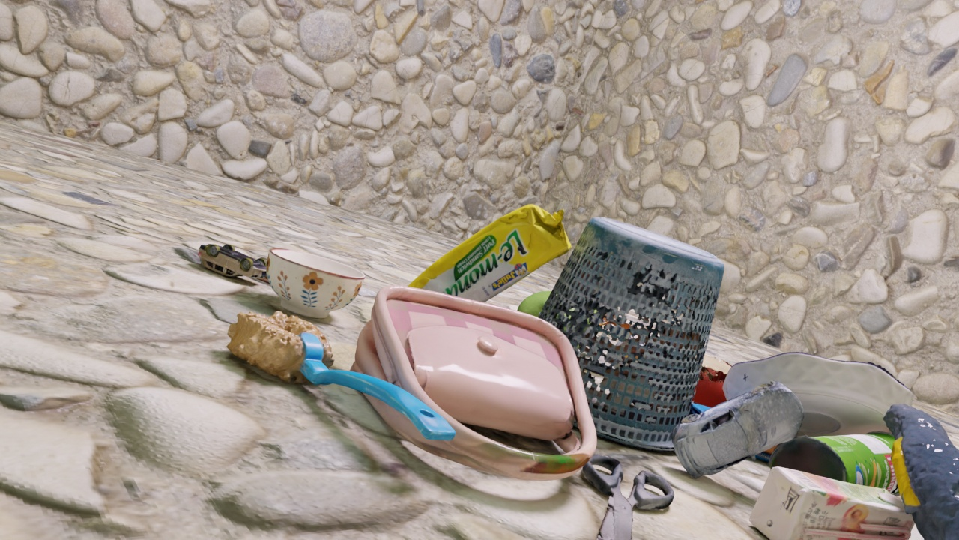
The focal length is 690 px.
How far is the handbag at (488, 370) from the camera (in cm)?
55.9
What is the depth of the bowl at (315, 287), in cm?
80.2
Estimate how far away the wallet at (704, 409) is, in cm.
80.6
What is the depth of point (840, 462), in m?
0.658
